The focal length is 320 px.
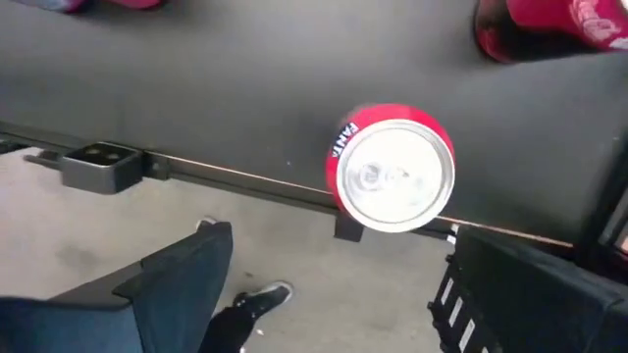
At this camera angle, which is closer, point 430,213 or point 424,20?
point 430,213

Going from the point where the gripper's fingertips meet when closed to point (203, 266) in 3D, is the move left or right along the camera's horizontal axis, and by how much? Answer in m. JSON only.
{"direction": "left", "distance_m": 0.040}

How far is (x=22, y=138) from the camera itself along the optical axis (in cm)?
30.0

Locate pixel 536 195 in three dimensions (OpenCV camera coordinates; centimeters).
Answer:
(18.9, 1.4, 27.1)

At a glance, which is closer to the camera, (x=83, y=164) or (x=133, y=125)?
(x=83, y=164)

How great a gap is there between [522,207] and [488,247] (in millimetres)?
228

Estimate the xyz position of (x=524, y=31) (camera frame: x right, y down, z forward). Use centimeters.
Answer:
(11.5, -8.1, 17.4)

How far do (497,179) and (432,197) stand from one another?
0.149 m

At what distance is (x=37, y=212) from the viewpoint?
101.8 cm

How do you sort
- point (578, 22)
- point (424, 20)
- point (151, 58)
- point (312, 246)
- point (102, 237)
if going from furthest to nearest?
point (102, 237) > point (312, 246) > point (151, 58) > point (424, 20) > point (578, 22)

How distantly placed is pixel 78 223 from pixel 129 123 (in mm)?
966

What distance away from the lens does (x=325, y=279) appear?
3.148ft

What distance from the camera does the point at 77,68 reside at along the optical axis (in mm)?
274

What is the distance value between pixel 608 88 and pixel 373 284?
80.7cm

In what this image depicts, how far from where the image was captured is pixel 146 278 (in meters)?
0.065

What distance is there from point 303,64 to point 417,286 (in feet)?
2.796

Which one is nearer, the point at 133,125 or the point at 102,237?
the point at 133,125

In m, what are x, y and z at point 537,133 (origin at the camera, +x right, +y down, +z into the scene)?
(0.179, -0.037, 0.256)

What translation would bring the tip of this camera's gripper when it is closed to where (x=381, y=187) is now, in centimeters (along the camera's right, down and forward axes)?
(2.2, -1.4, 4.9)

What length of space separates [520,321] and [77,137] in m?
0.357

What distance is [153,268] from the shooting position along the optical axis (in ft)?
0.229

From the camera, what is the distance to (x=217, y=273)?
0.093m

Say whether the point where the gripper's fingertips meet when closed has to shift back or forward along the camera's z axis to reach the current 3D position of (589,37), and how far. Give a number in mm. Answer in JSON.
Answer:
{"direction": "forward", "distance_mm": 30}

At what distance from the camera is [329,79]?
10.18 inches

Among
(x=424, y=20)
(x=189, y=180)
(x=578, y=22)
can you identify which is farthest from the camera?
(x=189, y=180)

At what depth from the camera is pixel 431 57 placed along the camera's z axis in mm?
247

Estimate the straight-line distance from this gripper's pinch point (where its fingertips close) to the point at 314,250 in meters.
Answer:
0.834
